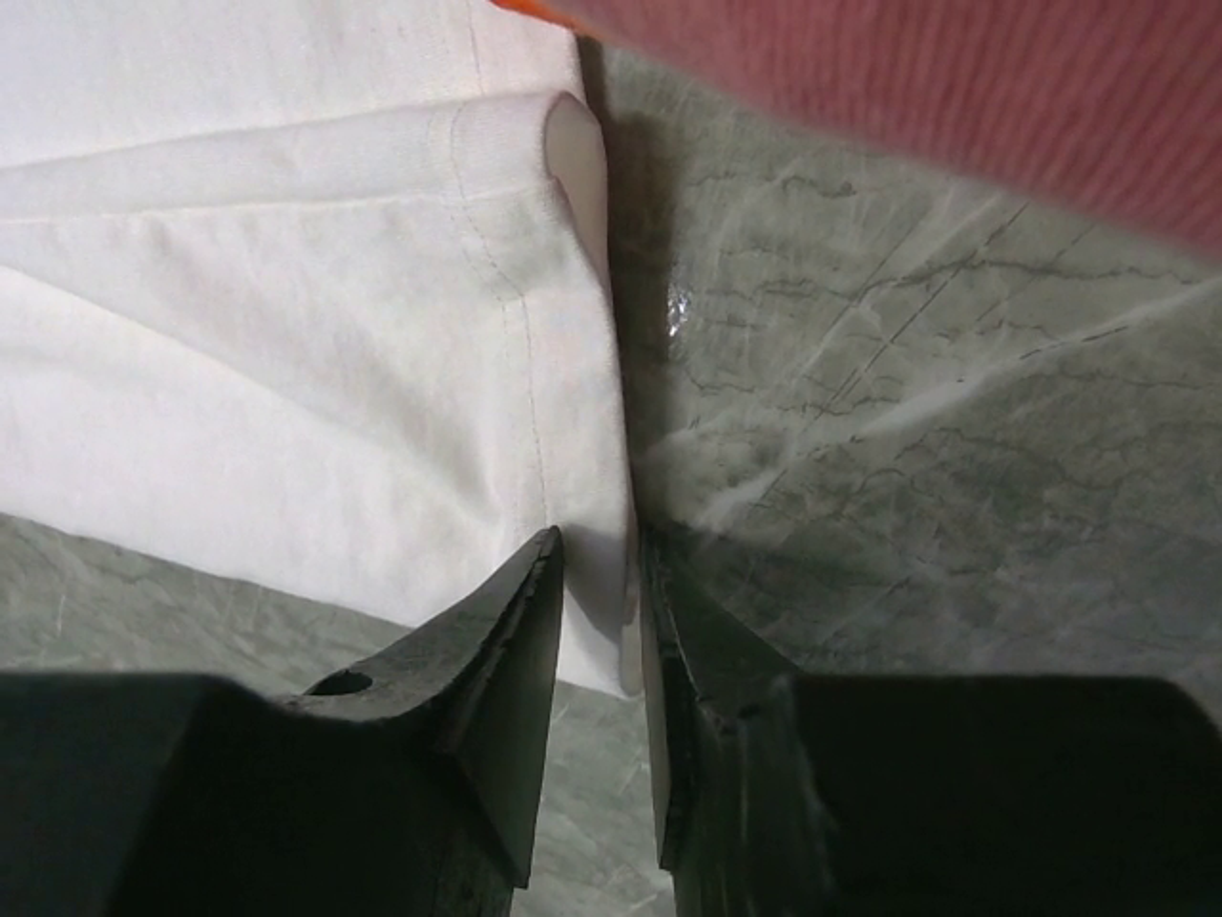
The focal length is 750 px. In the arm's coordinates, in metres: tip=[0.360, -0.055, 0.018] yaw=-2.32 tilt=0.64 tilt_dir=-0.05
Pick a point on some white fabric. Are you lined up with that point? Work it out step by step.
White fabric: at (308, 339)
Where the gripper would land if lowered vertically: (602, 545)
Gap right in the picture ≈ -0.071 m
Gap up in the picture ≈ 0.035 m
Picture right, in the arm's axes = (cos(yaw), sin(yaw)) = (cos(-2.32), sin(-2.32)) = (-0.681, -0.732)
Picture up, in the arm's axes = (-sin(yaw), cos(yaw)) = (0.732, -0.681)
Move = gap right × picture right + gap up × picture up = -0.071 × (-0.681, -0.732) + 0.035 × (0.732, -0.681) = (0.074, 0.028) m
Goal = tip + move = (0.360, -0.055) + (0.074, 0.028) = (0.434, -0.027) m
Length of the move = √(0.074² + 0.028²) = 0.079 m
Lined up (within 0.02 m)? 0.079 ≥ 0.02, so no
